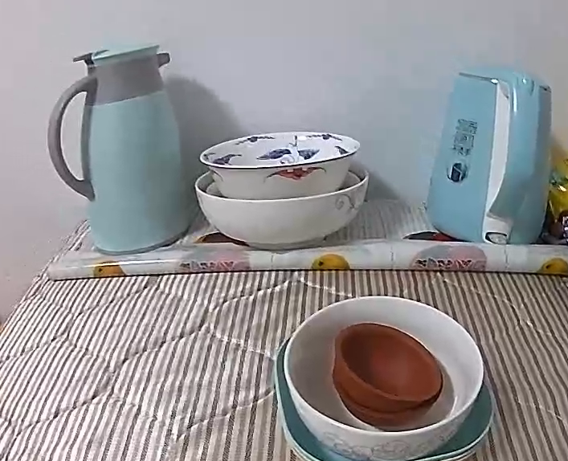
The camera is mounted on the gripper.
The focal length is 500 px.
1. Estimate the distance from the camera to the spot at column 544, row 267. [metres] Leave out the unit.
0.490
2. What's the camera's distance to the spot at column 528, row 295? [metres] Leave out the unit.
0.470
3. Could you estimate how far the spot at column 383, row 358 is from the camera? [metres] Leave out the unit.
0.315
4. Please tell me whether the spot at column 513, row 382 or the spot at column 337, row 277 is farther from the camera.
spot at column 337, row 277
